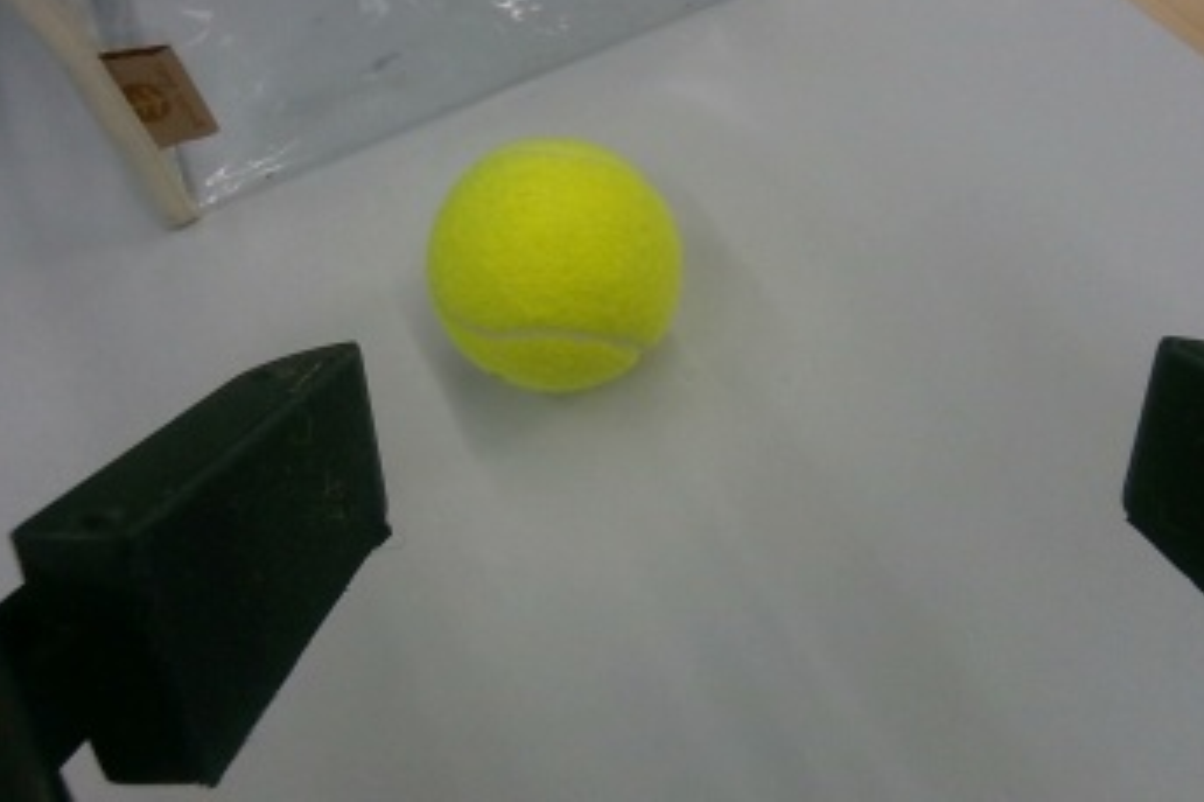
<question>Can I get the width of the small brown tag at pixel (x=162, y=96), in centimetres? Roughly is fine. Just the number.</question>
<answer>2</answer>
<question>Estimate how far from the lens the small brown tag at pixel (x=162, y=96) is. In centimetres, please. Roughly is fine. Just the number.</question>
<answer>22</answer>
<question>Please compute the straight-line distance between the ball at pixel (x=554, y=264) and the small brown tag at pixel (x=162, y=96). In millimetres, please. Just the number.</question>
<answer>139</answer>
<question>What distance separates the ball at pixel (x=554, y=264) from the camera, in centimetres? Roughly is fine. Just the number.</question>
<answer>17</answer>
